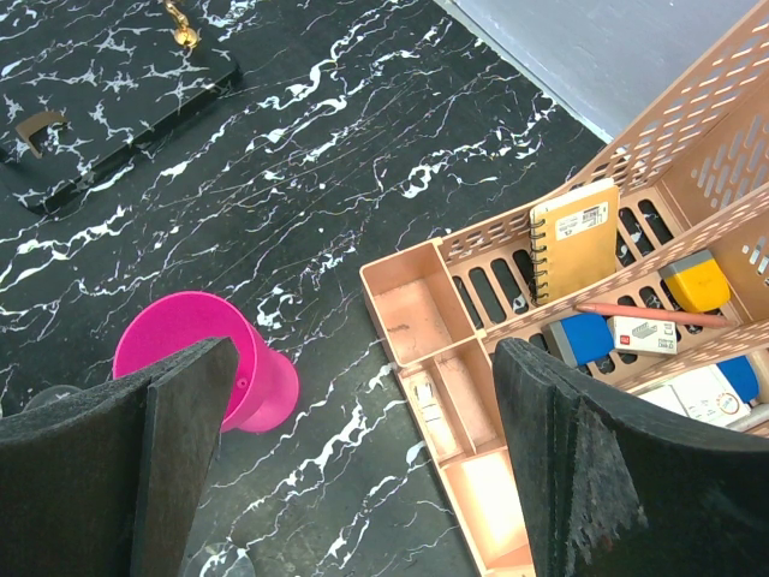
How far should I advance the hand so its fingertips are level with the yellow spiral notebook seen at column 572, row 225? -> 8.2 inches from the fingertips.
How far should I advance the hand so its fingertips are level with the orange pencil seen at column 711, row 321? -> 6.4 inches from the fingertips.
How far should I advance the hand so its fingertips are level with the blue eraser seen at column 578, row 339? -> 5.7 inches from the fingertips.
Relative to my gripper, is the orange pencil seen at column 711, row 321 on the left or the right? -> Confirmed: right.
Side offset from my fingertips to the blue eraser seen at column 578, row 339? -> Approximately 7.0 inches right.
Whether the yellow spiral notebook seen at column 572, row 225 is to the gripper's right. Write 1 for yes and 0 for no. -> 1
